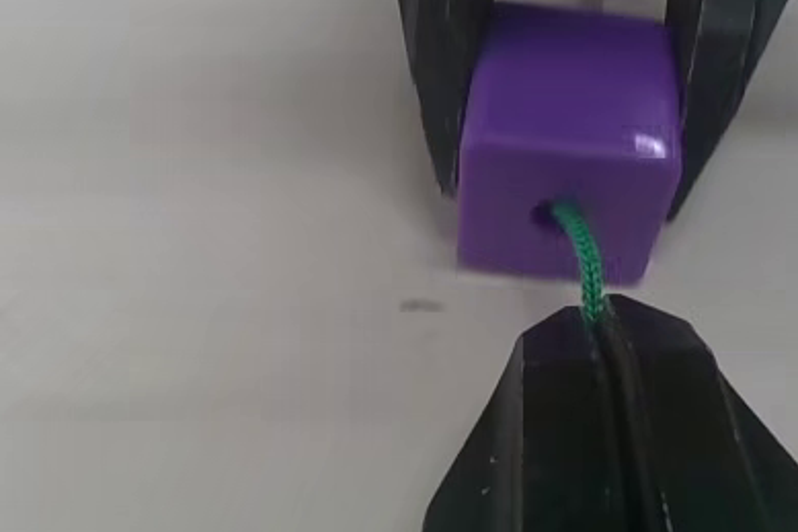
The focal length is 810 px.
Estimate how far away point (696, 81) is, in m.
0.111
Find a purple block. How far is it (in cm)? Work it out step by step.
Pixel: (571, 118)
Edges: (464, 132), (678, 156)
Size in the image = √((678 - 464)² + (156 - 132)²) = 215 px
Real size ≈ 2.8 cm
Distance = focal length × real size / size in the image = 810 × 2.8 / 215 = 10.5 cm
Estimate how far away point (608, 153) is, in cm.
10.5
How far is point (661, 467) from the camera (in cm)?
6.4
